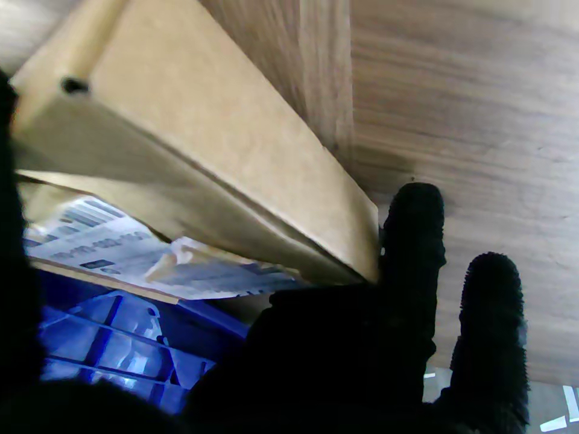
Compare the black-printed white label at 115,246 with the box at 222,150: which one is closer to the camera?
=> box
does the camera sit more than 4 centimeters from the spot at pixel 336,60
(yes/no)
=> Yes
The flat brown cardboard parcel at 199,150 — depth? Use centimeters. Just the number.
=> 6.1
